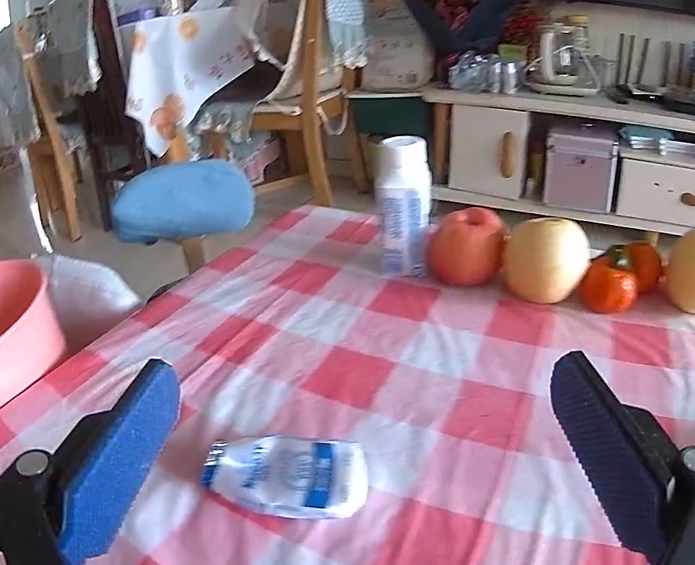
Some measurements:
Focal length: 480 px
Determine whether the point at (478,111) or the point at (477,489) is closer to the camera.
the point at (477,489)
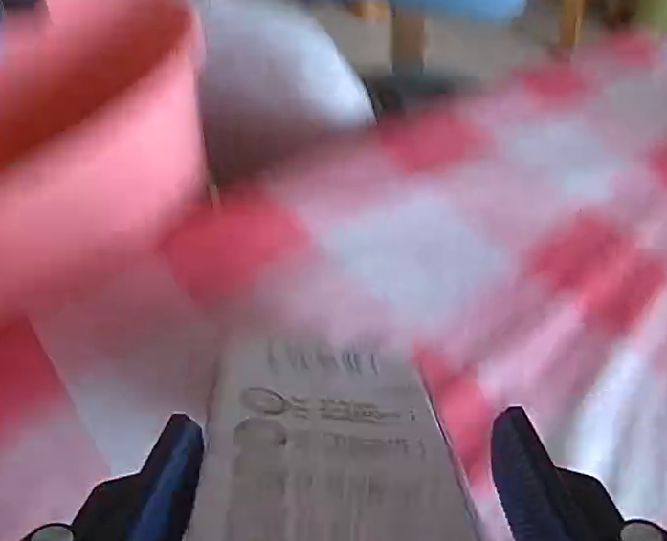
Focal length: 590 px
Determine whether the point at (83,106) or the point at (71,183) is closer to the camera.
the point at (71,183)
